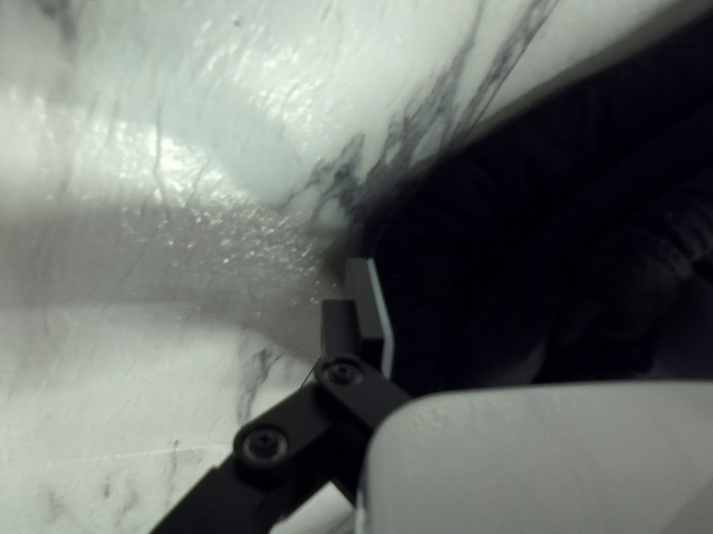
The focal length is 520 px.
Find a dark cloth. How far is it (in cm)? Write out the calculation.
Position in the image: (547, 240)
Edge pixels: (552, 99), (648, 330)
Size in the image = √((648 - 552)² + (330 - 99)²) = 250 px
Actual size ≈ 7.9 cm
Distance from the camera = focal length × actual size / size in the image = 520 × 7.9 / 250 = 16.4 cm
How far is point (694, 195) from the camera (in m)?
0.143
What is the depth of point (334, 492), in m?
0.346
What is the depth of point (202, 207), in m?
0.153
